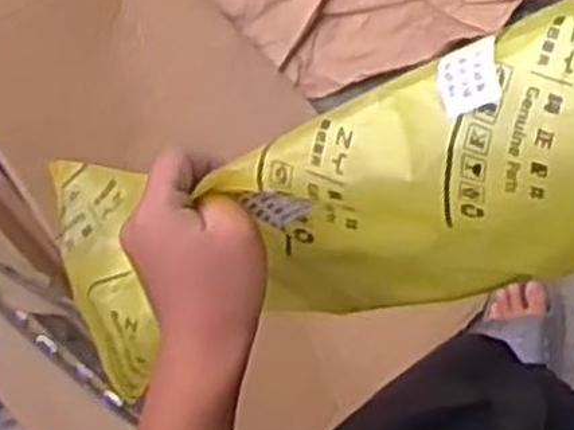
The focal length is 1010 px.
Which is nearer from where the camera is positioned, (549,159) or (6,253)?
(549,159)

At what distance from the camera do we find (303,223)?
1.955 ft

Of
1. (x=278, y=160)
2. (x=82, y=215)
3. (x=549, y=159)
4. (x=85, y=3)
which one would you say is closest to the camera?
(x=549, y=159)

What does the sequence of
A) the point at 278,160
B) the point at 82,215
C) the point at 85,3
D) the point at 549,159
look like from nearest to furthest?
the point at 549,159 → the point at 278,160 → the point at 82,215 → the point at 85,3

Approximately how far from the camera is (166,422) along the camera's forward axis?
553mm

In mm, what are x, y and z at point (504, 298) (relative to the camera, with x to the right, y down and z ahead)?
(311, 120, 1422)

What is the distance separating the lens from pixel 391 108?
1.675 feet

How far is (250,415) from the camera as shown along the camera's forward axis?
50.68 inches

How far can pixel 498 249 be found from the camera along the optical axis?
54.6 centimetres

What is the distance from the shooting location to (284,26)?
1.52 m

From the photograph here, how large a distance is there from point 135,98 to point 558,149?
1.08 metres

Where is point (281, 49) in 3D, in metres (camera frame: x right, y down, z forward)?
(-0.007, -0.251, 1.524)

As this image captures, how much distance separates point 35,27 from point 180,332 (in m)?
1.00

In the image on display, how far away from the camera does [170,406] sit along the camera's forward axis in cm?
55.6

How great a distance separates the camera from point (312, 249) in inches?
23.93

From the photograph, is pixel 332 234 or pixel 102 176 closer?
pixel 332 234

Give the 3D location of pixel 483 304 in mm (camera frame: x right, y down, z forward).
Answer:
(284, 130, 1445)

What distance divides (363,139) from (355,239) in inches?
3.38

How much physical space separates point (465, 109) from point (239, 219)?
0.515 feet

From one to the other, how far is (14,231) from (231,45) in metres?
0.41

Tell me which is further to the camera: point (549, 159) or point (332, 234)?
point (332, 234)

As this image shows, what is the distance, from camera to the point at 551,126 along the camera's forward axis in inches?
18.04

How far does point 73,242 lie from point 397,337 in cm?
81.3
